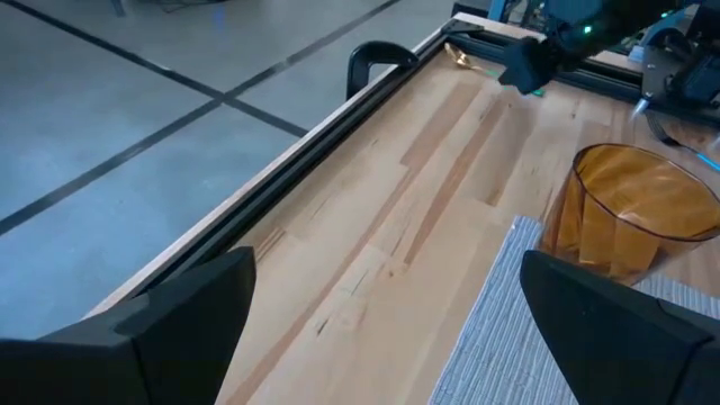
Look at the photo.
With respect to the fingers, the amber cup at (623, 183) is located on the right.
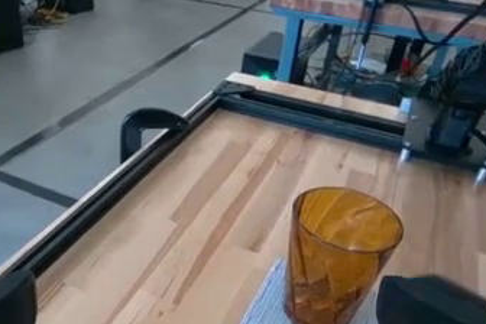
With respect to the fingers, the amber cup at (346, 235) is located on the right.
